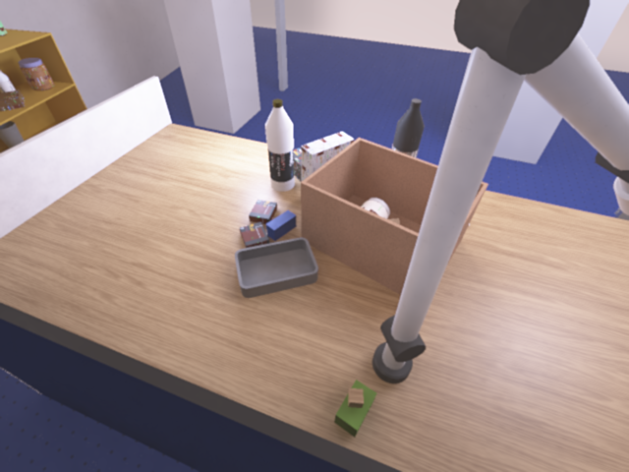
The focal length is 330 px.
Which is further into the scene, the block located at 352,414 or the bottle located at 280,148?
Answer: the bottle
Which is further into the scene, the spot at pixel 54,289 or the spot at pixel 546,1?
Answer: the spot at pixel 54,289
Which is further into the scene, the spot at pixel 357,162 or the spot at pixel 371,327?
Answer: the spot at pixel 357,162
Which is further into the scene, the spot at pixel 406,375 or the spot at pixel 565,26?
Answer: the spot at pixel 406,375
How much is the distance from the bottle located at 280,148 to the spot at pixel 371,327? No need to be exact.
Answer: 626mm
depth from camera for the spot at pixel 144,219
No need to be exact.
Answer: 1077mm
